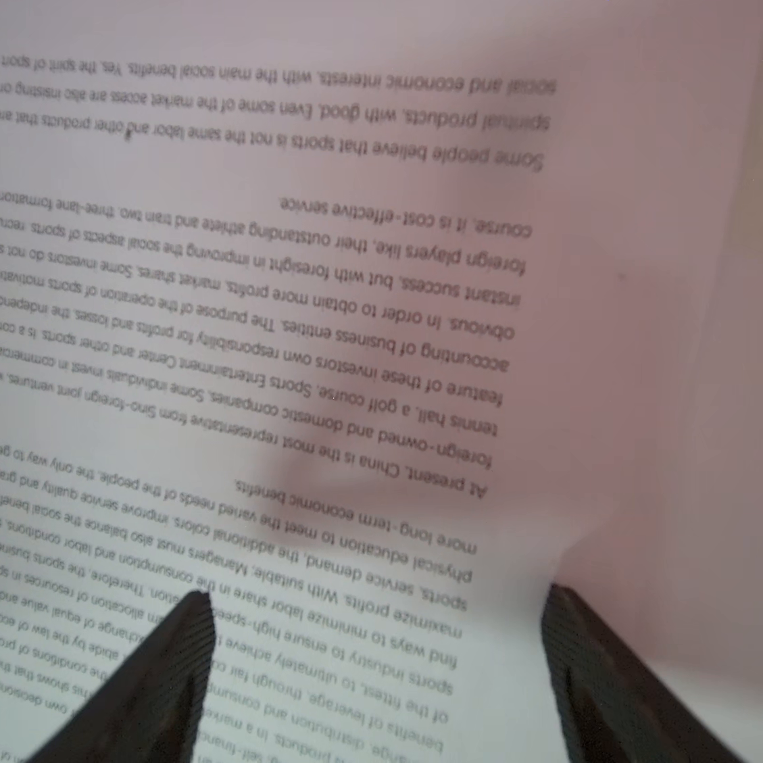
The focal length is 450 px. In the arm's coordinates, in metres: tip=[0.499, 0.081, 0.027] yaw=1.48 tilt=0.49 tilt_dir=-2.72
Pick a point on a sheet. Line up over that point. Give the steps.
Sheet: at (304, 217)
Spot straight below the gripper: (381, 585)
Error right in the picture ≈ -0.016 m
Error up in the picture ≈ 0.079 m
Picture right, in the arm's axes = (cos(yaw), sin(yaw)) = (cos(1.48), sin(1.48)) = (0.091, 0.996)
Picture up, in the arm's axes = (-sin(yaw), cos(yaw)) = (-0.996, 0.091)
Move = error right × picture right + error up × picture up = -0.016 × (0.091, 0.996) + 0.079 × (-0.996, 0.091) = (-0.080, -0.009) m
Goal = tip + move = (0.499, 0.081) + (-0.080, -0.009) = (0.419, 0.072) m
Distance to move = √((-0.080)² + (-0.009)²) = 0.081 m
Lined up before the move (within 0.02 m)? 0.081 ≥ 0.02, so no
